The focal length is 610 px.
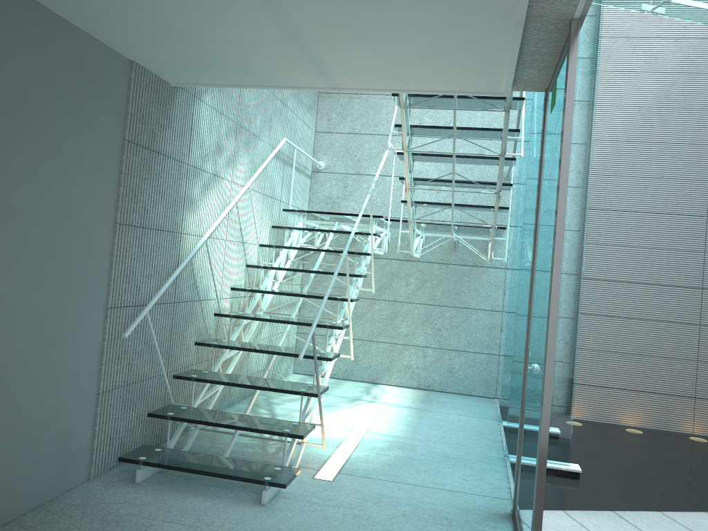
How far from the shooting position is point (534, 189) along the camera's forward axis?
328 cm

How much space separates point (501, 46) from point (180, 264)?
80.5 inches

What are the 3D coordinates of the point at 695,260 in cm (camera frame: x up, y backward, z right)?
(-14, -527, 294)

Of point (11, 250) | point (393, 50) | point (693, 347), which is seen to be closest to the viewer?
point (11, 250)

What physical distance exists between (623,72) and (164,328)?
4483mm

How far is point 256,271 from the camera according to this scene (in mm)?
4821

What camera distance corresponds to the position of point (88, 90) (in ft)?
8.71

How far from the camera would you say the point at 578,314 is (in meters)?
3.81

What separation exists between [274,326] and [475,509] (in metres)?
2.83

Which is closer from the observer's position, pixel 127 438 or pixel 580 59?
pixel 127 438

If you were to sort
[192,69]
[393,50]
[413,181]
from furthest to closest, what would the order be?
[413,181] → [192,69] → [393,50]

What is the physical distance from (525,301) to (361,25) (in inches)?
68.8

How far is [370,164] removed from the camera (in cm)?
604

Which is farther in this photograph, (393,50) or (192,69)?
(192,69)

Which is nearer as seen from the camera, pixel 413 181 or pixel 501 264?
pixel 413 181

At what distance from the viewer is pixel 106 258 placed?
9.46 ft

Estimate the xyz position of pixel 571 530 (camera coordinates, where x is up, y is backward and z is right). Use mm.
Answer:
(-1298, -2778, 986)

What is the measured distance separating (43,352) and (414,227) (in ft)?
10.1

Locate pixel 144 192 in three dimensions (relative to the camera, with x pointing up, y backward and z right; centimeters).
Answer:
(26, -313, -107)

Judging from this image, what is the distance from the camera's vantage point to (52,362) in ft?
8.41

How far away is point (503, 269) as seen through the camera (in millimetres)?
5741

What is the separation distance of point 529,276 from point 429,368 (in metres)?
2.90

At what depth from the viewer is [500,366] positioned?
5151 millimetres
